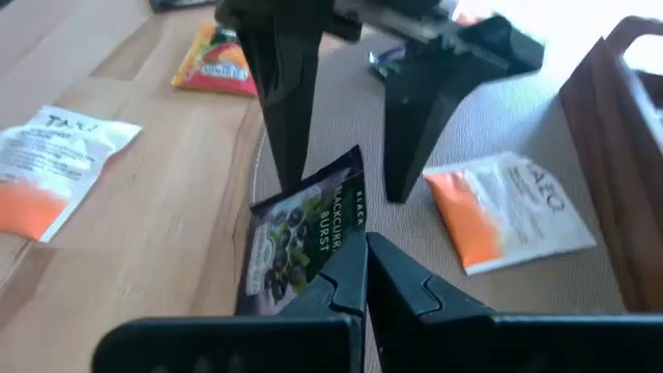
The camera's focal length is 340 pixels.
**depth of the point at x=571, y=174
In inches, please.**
8.6 inches

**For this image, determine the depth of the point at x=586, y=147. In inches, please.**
9.0 inches

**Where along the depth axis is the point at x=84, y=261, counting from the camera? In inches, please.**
6.1 inches

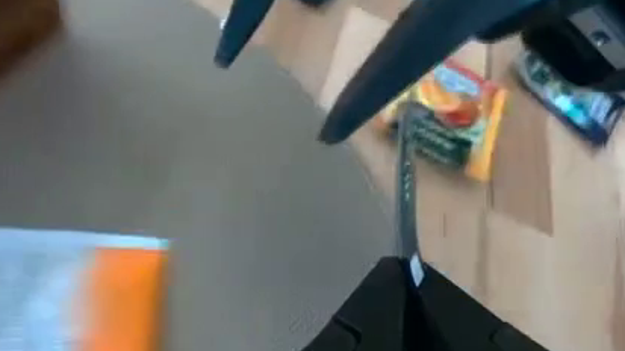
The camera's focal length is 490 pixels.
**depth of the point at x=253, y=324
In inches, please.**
6.4 inches

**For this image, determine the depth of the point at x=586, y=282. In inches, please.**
8.6 inches

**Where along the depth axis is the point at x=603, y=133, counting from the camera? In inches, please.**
11.0 inches

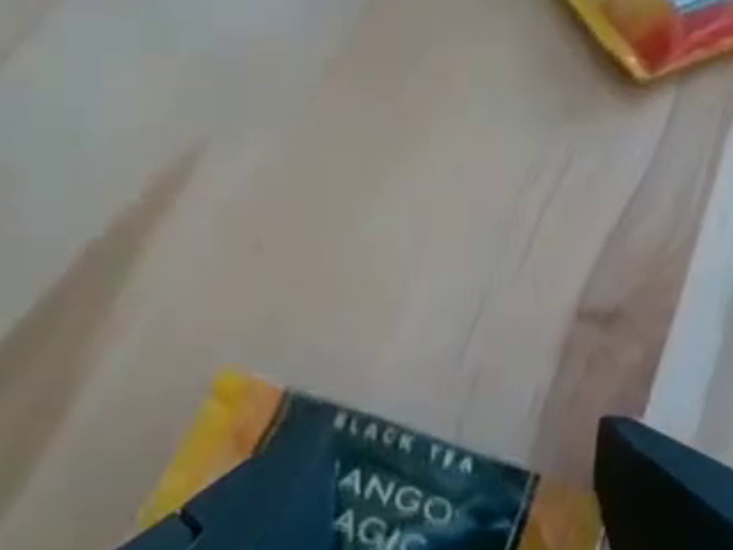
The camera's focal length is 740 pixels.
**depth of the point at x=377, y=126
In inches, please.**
6.2 inches

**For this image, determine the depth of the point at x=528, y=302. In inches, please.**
4.9 inches

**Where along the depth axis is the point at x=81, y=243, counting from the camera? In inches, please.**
6.1 inches

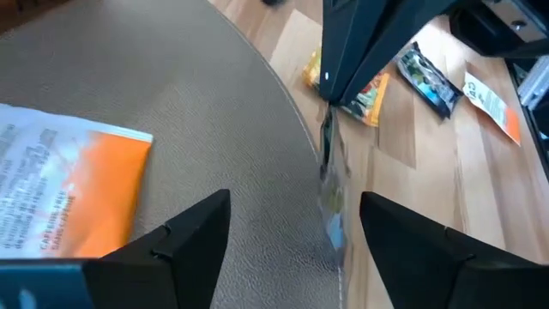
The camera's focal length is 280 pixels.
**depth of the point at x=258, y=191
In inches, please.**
5.6 inches

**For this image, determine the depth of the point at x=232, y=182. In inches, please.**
5.4 inches

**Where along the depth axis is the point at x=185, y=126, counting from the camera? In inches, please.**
5.5 inches

